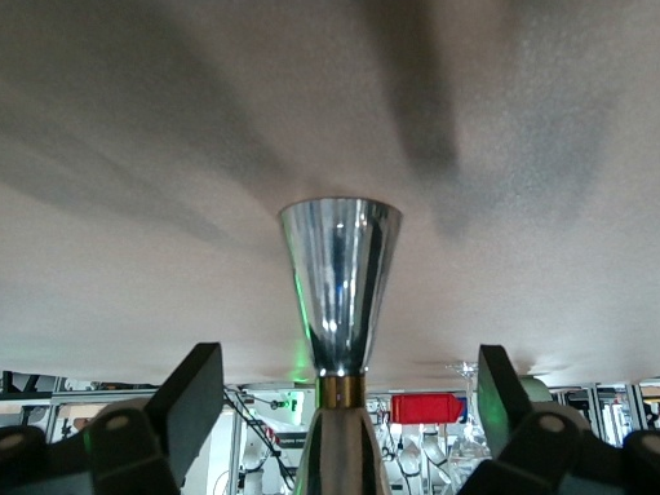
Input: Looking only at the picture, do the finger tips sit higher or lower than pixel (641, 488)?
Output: Higher.
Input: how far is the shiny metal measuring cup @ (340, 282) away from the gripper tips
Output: 3.7 cm.
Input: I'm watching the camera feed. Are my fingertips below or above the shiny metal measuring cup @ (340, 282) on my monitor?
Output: Below.
